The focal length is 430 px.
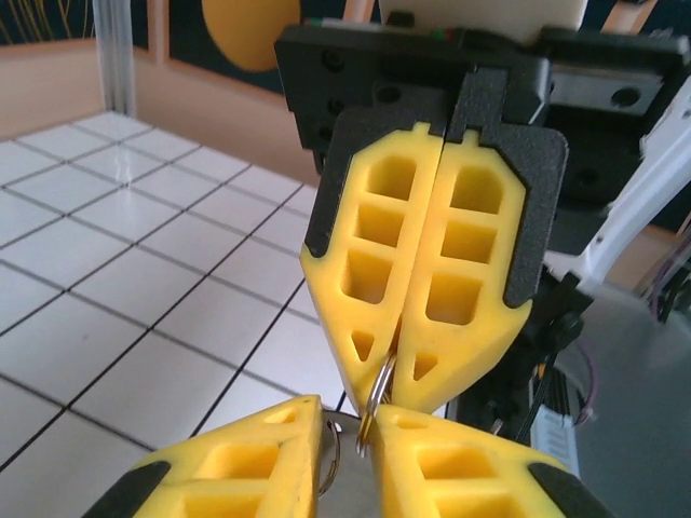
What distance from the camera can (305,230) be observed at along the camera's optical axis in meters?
0.621

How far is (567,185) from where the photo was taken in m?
0.128

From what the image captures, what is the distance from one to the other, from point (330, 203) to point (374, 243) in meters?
0.014

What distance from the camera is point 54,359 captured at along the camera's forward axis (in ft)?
1.206

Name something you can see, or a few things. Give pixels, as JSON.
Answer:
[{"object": "thin metal ring", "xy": [377, 394]}]

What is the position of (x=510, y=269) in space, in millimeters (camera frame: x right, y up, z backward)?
(35, -2, -88)

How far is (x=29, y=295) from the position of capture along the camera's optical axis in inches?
16.34

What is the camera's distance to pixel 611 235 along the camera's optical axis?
36.6 cm

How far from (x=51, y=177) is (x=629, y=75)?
67.2 cm

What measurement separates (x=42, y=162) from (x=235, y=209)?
280 mm

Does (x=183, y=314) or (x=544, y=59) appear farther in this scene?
(x=183, y=314)

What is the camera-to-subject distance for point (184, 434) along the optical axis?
13.49 inches

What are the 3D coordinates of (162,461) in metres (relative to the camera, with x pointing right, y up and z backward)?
(-0.028, -0.031, -0.065)

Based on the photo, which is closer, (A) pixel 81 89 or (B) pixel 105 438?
(B) pixel 105 438

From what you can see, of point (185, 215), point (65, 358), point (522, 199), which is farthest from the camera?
point (185, 215)

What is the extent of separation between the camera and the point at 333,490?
1.076 feet

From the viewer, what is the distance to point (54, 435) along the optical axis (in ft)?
1.047

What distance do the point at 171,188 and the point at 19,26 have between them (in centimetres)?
32.9
